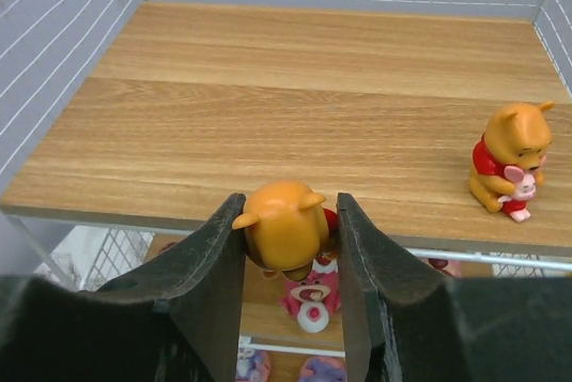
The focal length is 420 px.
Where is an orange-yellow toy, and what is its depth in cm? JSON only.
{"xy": [283, 219], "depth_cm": 12.3}
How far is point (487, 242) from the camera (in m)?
0.18
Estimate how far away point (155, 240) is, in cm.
36.4
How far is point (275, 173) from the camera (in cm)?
20.4
